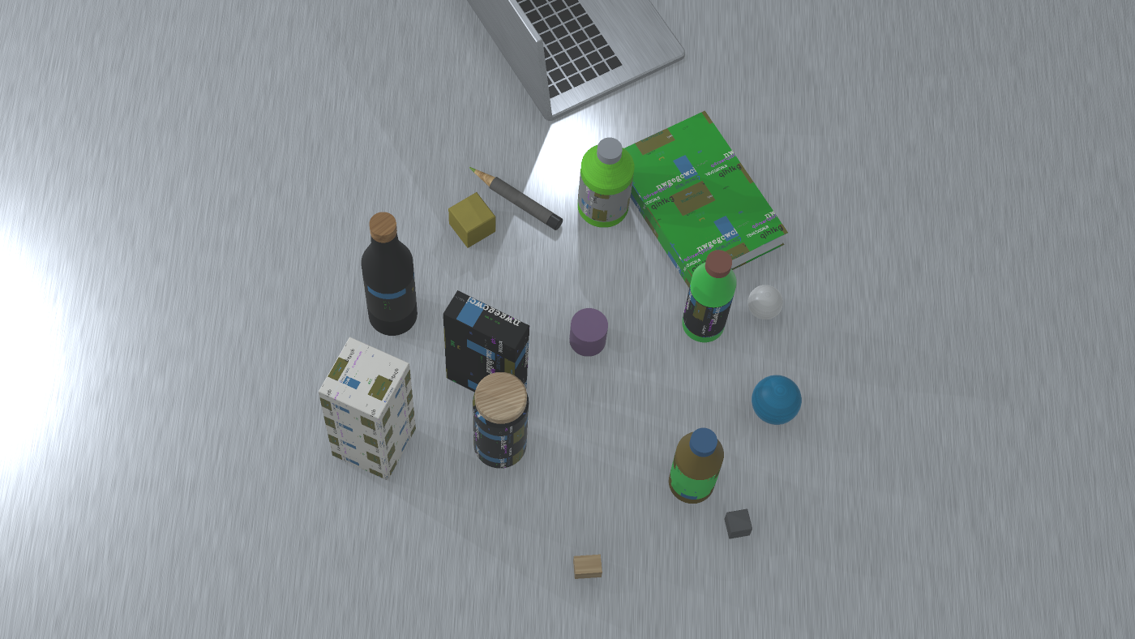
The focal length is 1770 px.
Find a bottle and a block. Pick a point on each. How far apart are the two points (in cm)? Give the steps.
Bottle: at (709, 298), depth ≈ 206.3 cm
Block: at (738, 524), depth ≈ 204.5 cm
Gap across the image ≈ 26.4 cm
Depth gap = 206.3 - 204.5 = 1.8 cm
Total distance = √(gap across the image² + depth gap²) = √(26.4² + 1.8²) = 26.5 cm
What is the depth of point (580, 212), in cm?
223.5
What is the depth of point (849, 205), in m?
2.26
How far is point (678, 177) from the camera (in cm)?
223.1
